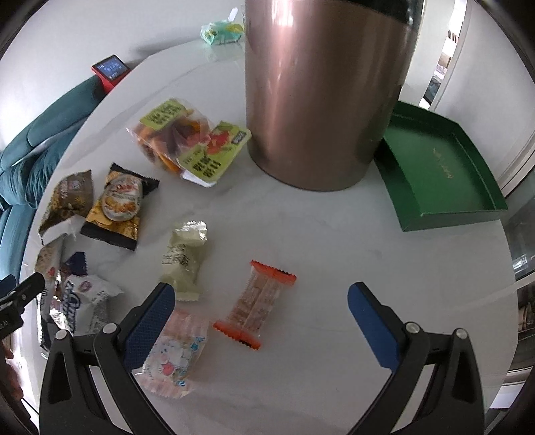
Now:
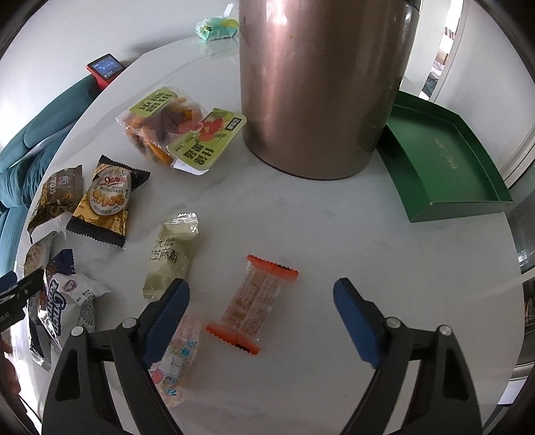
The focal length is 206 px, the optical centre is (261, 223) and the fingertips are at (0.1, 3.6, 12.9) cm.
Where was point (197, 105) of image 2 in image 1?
[204, 118]
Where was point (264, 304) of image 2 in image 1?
[265, 305]
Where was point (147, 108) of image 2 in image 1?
[157, 121]
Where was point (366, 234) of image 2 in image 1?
[361, 243]
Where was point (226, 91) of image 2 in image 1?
[231, 95]
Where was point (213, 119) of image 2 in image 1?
[219, 133]
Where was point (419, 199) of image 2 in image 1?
[412, 210]
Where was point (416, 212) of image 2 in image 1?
[408, 222]
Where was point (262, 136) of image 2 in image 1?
[266, 149]
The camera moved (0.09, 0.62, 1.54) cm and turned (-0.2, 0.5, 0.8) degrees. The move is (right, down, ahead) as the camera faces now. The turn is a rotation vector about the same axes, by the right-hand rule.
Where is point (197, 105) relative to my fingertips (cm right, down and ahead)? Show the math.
Same point in image 1: (204, 118)
Lens distortion: too large to triangulate
Depth ≈ 16.1 cm
Right of the camera ≈ -6.0 cm
Down from the camera ≈ -10.9 cm
From the fingertips = (right, down, depth) - fingertips = (-6.0, -10.9, 16.1) - (0.1, 3.6, 12.9) = (-6.1, -14.5, 3.2) cm
Between the fingers? no
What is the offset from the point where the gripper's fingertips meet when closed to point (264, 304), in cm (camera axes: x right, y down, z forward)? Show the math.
Same point in image 1: (265, 305)
Lens distortion: small
With the camera's turn undone = (265, 305) rotated by (0.2, -0.5, -0.8) degrees = (264, 304)
Parallax in x = 264 - 264 = 0 px, too small to triangulate
Depth ≈ 11.8 cm
Right of the camera ≈ 0.2 cm
Down from the camera ≈ 4.9 cm
From the fingertips = (right, down, depth) - fingertips = (0.2, 4.9, 11.8) - (0.1, 3.6, 12.9) = (0.1, 1.3, -1.1) cm
Between the fingers? yes
